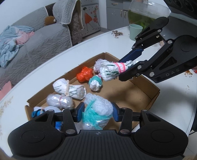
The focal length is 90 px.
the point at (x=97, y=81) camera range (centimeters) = 25.7
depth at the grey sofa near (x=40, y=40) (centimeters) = 77.9
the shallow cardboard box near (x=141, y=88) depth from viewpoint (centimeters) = 24.7
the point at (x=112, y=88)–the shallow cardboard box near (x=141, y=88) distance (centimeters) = 8.7
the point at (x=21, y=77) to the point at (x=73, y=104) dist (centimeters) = 95.0
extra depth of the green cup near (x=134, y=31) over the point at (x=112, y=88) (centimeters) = 11.8
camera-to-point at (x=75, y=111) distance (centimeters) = 10.1
